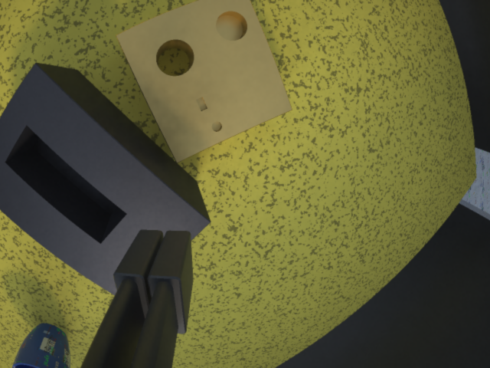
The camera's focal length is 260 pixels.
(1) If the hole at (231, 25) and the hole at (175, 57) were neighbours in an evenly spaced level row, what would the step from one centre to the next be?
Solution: 4 cm
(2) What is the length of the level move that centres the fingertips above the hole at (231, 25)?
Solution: 11 cm
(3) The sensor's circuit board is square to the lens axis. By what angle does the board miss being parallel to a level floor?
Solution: 27 deg
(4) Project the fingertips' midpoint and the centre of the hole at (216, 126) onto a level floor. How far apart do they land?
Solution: 5 cm
